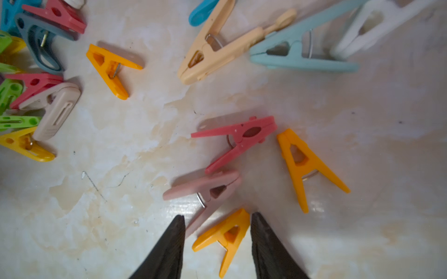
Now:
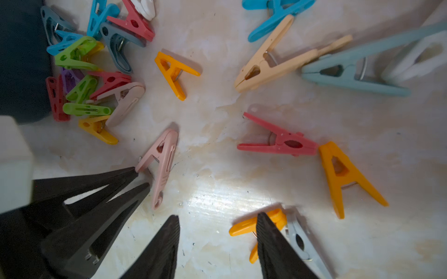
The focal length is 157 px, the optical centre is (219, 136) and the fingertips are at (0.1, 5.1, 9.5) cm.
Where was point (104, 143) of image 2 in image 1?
[35, 161]
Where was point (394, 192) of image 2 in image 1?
[354, 176]
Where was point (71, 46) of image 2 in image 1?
out of view
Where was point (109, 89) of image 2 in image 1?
[33, 94]
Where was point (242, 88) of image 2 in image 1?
[186, 78]
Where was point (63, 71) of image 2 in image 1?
out of view
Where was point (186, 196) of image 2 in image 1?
[141, 212]
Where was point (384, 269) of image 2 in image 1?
[354, 260]
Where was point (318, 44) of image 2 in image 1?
[265, 24]
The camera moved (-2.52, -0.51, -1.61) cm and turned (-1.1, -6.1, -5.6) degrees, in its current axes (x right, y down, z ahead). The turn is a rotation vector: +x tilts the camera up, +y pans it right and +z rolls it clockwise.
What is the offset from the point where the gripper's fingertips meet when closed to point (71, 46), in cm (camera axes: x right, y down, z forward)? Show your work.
Match in image 1: out of view, so can't triangulate
Depth ≈ 16.8 cm
Right of the camera ≈ -15.9 cm
Down from the camera ≈ -9.0 cm
Offset = (right, down, depth) − fingertips = (-15.9, -9.0, 16.8) − (0.1, 5.1, 9.5) = (-16.0, -14.1, 7.3) cm
Would closing now pinch that exact spot? no
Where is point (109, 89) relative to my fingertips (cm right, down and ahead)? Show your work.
Match in image 1: (33, 94)
Lens distortion: small
Without the rotation = (33, 94) rotated by (1.1, 6.1, 5.6) degrees = (72, 80)
Disparity in x = 72 − 109 = -37 px
Pixels from centre = 72 − 219 = -147 px
Depth = (focal length × move right − pixels from centre × move ahead) / disparity = (157 × (-2.52) − (-147) × (-1.61)) / (-37) = (-395.64 − 236.67) / (-37) = -632.31 / (-37) = 17.1 cm
Right of the camera ≈ -12.0 cm
Down from the camera ≈ -4.8 cm
Offset = (right, down, depth) − fingertips = (-12.0, -4.8, 17.1) − (0.1, 5.1, 9.5) = (-12.1, -9.9, 7.6) cm
Would closing now pinch that exact spot? no
